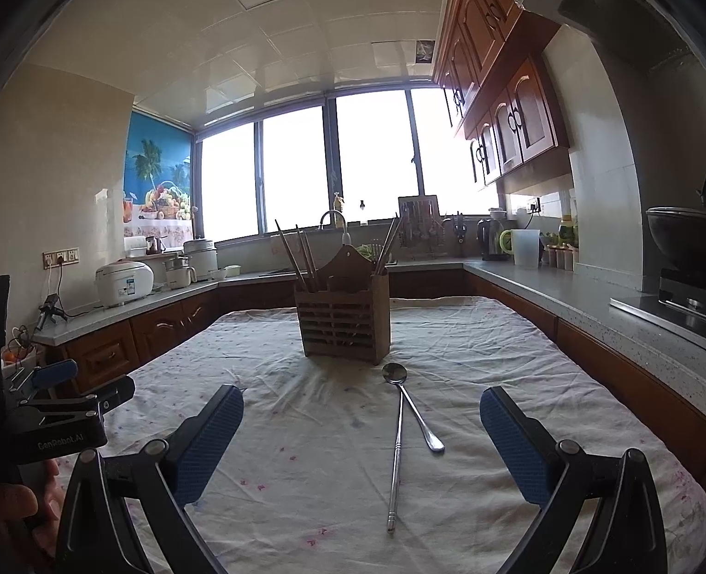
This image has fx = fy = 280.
(1) How far from the camera would you say the spot at pixel [578, 289] is, in millimeters? Format: JSON
Solution: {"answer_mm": 551}
(2) How far does the spot at pixel [269, 100] sit from the spot at pixel [578, 289], in millimeters? Format: JSON
Solution: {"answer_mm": 2632}
(3) Between the spot at pixel [366, 181] and the spot at pixel [140, 245], how far is it, in millimeters? Format: JSON
Solution: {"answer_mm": 1776}
(4) Along the viewing direction, how far away is the spot at pixel [366, 181], in millimeters? Format: JSON
Solution: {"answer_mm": 2138}
(5) If you measured from the camera, how much farther would the spot at pixel [140, 245] be than the spot at pixel [447, 522], in millimeters? Format: JSON
Solution: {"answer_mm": 1437}
